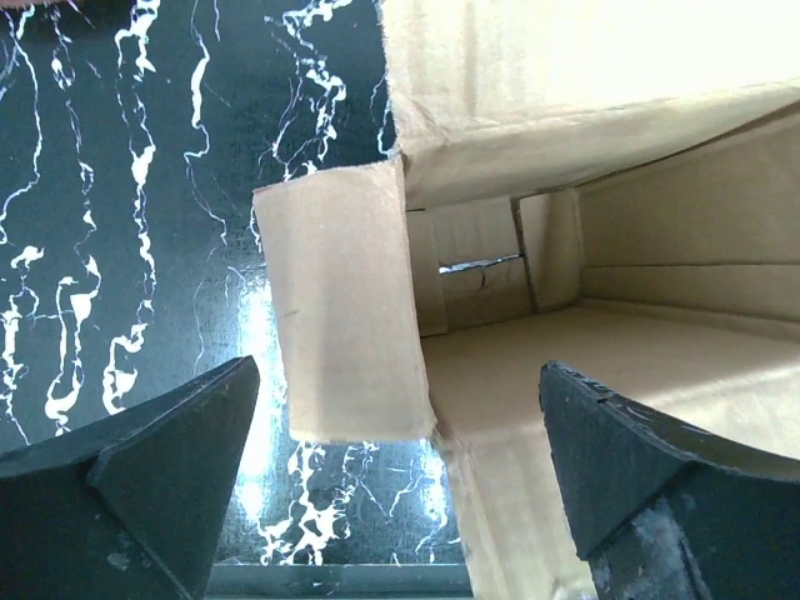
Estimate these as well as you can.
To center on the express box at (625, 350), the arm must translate right.
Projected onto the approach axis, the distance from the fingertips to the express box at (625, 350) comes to 5.4 cm.
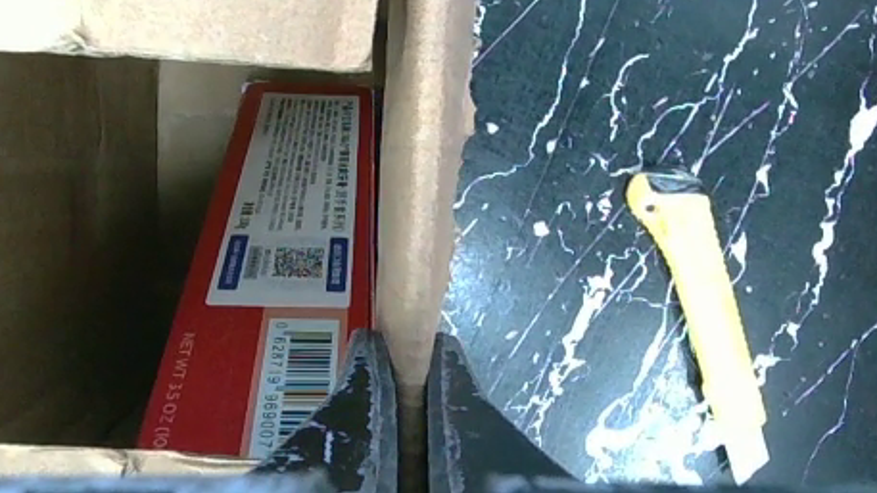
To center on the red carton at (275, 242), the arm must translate left.
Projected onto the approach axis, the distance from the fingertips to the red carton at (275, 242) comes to 5.6 cm.
